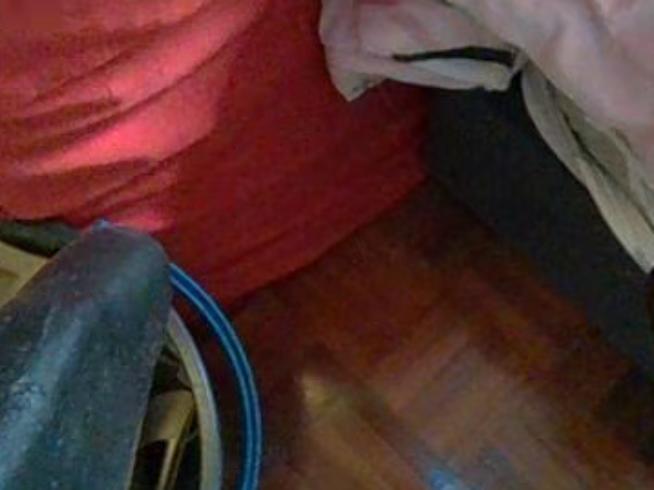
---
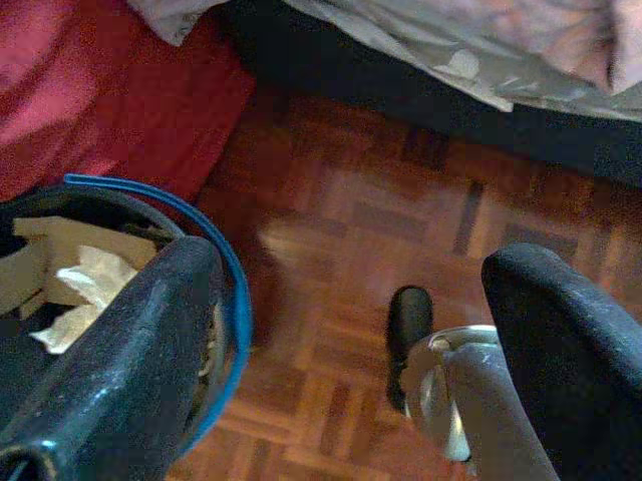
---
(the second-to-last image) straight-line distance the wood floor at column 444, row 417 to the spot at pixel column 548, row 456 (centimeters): 10.0
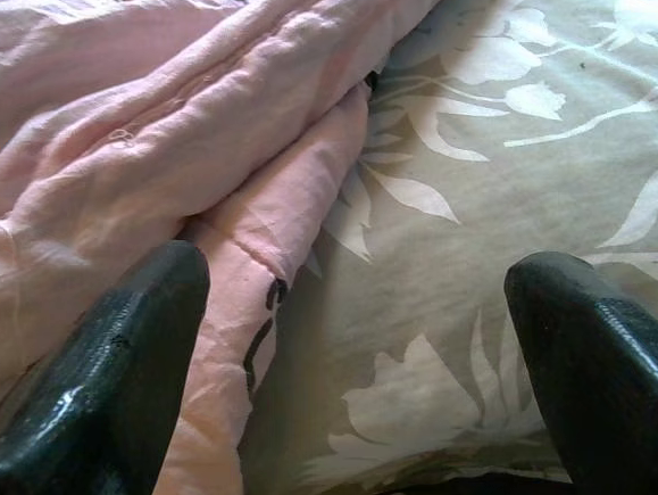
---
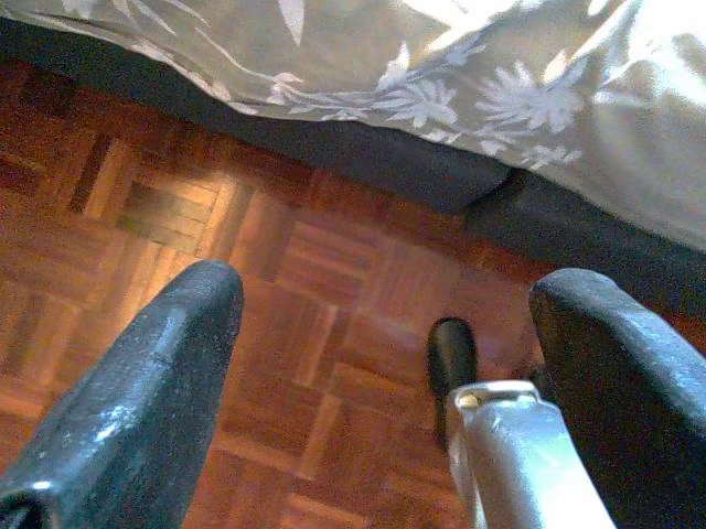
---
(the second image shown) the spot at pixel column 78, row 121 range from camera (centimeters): 37.2
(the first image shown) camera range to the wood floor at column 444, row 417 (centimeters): 68.6
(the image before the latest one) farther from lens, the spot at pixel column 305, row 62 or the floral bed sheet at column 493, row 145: floral bed sheet at column 493, row 145
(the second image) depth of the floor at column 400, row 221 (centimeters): 67.1
